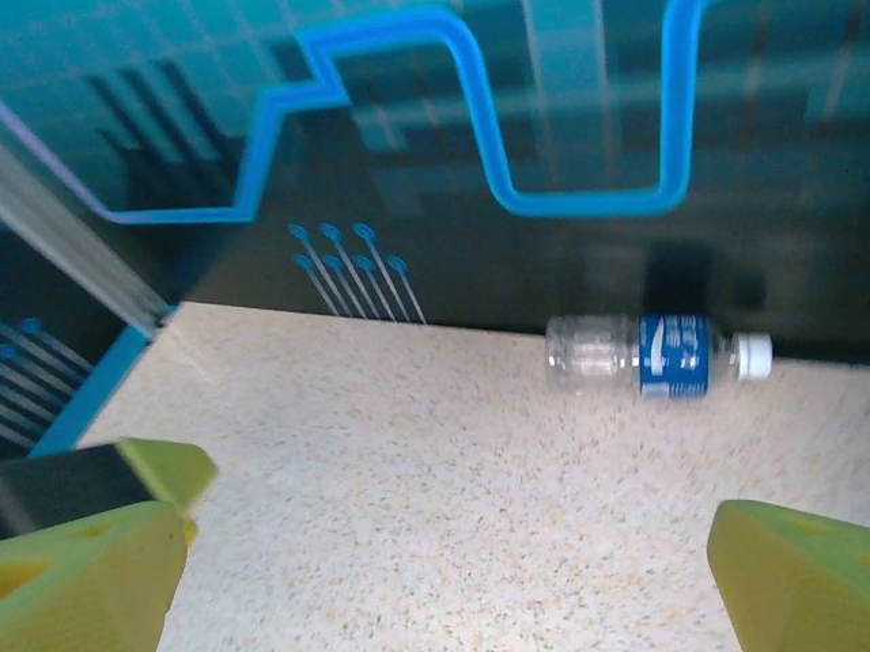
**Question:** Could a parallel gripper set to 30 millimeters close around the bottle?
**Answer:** no

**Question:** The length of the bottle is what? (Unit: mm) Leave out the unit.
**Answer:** 157

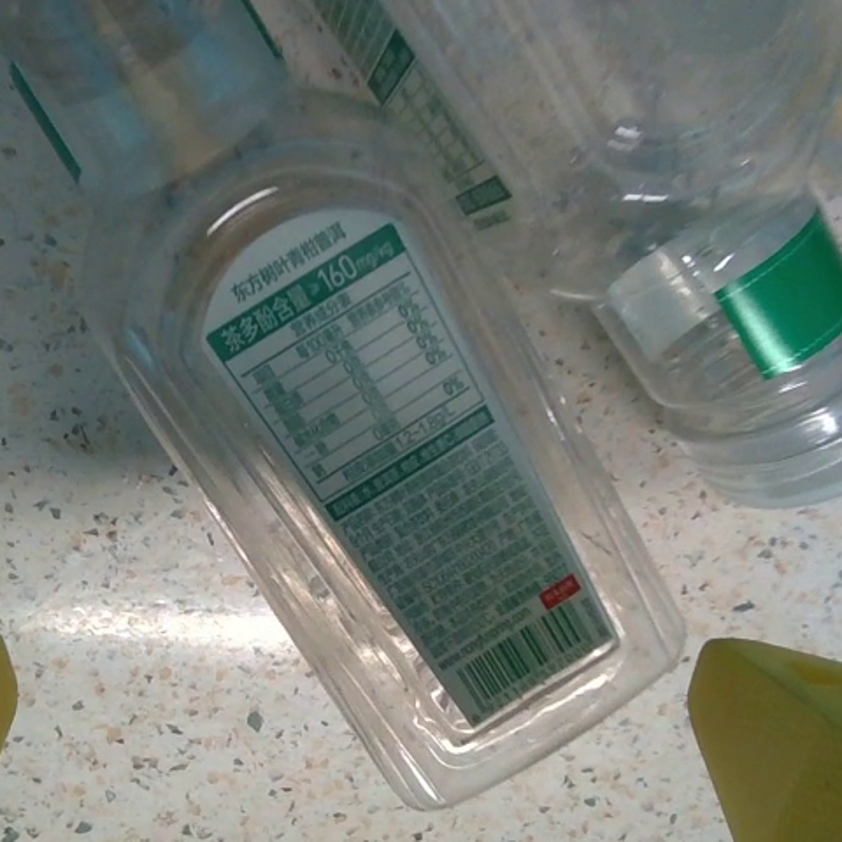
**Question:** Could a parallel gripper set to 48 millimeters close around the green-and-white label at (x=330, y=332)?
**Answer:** yes

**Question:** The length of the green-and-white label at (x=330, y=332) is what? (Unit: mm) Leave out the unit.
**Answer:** 76

